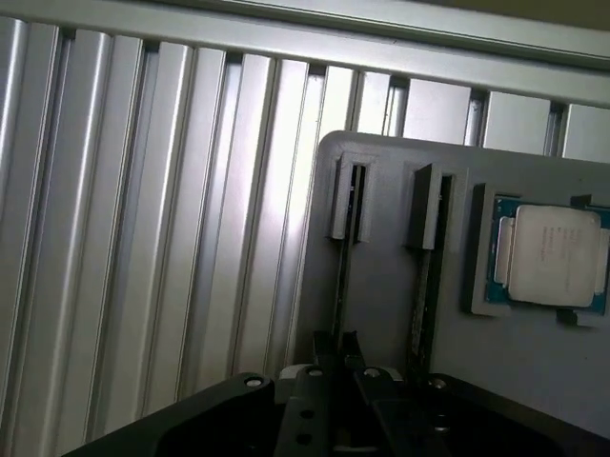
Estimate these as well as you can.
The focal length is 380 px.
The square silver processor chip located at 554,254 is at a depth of 16.0 cm.
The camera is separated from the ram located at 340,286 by 16.6 cm.
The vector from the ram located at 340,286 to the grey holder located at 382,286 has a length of 2.1 cm.
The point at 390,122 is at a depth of 18.4 cm.
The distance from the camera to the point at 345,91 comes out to 18.2 cm.
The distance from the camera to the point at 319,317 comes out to 17.5 cm.
